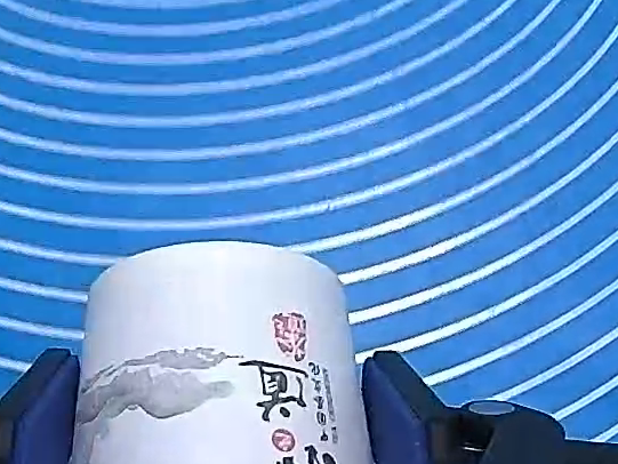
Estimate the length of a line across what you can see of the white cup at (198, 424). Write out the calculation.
Actual span ~ 4.2 cm
Edges: (77, 424), (366, 424)
Span in pixels = 366 - 77 = 289 px
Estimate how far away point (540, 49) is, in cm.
21.6
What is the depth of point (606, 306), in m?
0.184
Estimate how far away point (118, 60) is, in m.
0.225
